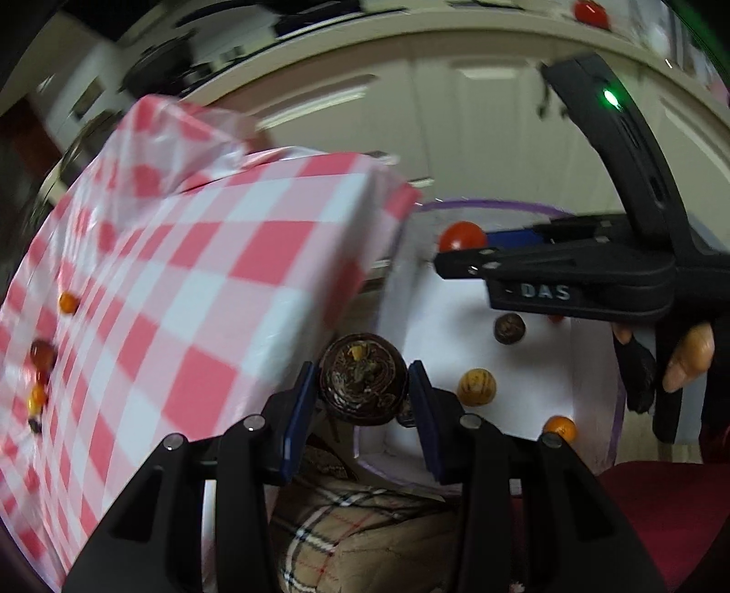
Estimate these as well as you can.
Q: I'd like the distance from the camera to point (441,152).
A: About 519 millimeters.
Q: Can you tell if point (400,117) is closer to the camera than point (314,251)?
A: nope
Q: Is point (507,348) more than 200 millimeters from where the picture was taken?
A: yep
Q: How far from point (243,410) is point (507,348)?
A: approx 324 millimeters
